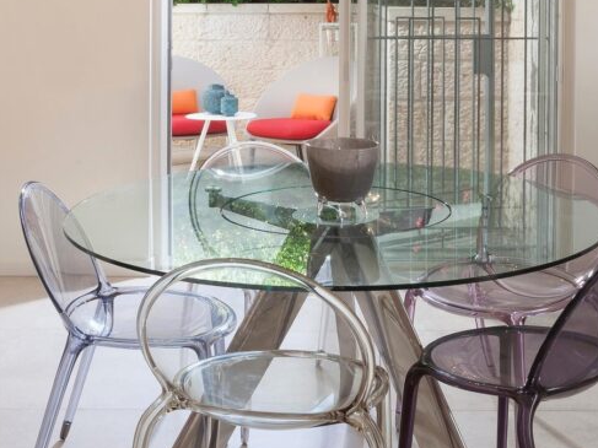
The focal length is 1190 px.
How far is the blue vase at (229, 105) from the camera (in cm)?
694.9
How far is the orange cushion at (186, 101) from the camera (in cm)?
756.6
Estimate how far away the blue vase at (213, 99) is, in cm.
703.9
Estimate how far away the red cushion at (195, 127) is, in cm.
723.0
